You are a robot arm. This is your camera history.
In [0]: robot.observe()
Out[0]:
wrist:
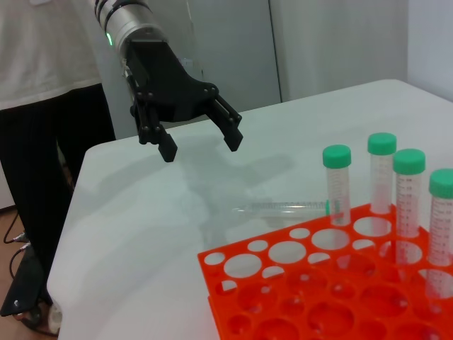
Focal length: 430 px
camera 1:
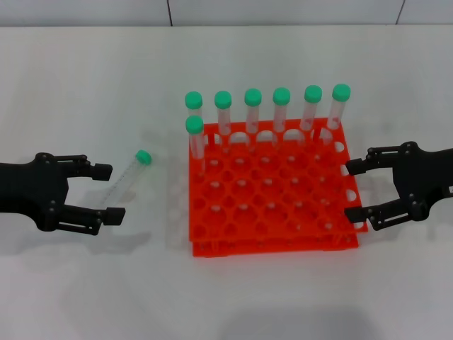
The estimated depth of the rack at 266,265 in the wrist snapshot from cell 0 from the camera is 32.6 centimetres.
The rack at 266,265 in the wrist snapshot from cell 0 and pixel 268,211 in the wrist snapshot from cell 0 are 18.1 centimetres apart.
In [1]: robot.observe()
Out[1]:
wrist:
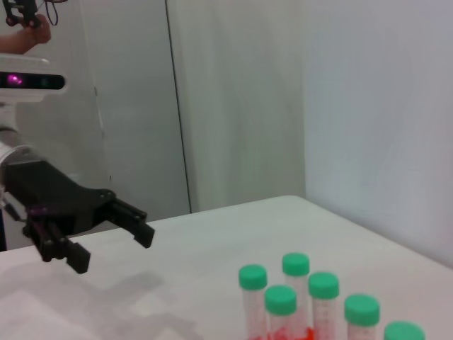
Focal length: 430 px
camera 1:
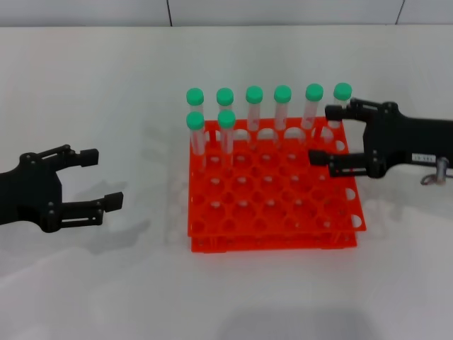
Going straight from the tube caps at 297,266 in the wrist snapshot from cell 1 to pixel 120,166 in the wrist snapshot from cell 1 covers 154.3 centimetres.
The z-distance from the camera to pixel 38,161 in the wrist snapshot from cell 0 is 123.1 centimetres.
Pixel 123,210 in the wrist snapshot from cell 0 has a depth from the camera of 55.5 centimetres.
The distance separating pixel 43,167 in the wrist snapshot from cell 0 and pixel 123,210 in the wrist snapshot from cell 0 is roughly 80.2 centimetres.
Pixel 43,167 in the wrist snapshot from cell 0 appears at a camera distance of 124.7 centimetres.
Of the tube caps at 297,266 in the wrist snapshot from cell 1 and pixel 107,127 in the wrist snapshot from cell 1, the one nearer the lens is the tube caps at 297,266 in the wrist snapshot from cell 1.
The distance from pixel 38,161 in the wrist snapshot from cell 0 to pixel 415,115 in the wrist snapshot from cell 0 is 100.3 centimetres.
